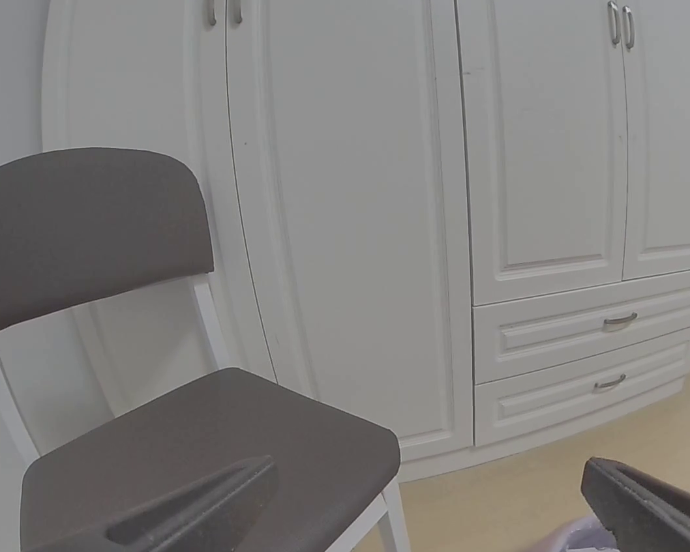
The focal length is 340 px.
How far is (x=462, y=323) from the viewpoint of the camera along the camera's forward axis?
0.632 metres

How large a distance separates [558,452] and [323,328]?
2.271 feet

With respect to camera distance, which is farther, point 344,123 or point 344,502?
point 344,123

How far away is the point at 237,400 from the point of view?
442 mm

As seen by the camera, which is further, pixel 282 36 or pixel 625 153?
pixel 625 153

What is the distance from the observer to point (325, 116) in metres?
0.546

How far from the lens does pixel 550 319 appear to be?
0.634 metres

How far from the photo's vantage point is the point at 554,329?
639 millimetres

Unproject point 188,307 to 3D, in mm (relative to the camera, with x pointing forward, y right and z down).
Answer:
(610, -288, 54)

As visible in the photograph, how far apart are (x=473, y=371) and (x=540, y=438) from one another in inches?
12.99

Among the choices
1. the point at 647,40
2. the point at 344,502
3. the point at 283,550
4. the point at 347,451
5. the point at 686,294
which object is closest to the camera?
the point at 283,550

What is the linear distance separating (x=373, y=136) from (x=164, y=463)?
0.546 metres

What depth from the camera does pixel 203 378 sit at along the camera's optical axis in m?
0.516

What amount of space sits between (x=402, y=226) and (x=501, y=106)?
29.2cm

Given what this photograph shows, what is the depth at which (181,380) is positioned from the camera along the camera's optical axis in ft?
2.120

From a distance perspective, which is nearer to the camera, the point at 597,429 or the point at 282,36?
the point at 282,36

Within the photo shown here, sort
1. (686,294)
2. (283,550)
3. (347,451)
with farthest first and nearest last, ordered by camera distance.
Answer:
(686,294) → (347,451) → (283,550)

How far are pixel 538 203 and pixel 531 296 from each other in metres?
0.191

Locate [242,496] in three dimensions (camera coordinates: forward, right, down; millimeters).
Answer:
(80, -30, 57)

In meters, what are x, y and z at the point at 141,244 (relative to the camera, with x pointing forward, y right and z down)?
(0.472, -0.295, -0.048)

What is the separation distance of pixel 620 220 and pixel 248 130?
0.775 metres

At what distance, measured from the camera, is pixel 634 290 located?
24.46 inches

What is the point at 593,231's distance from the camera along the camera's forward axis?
1.946 feet
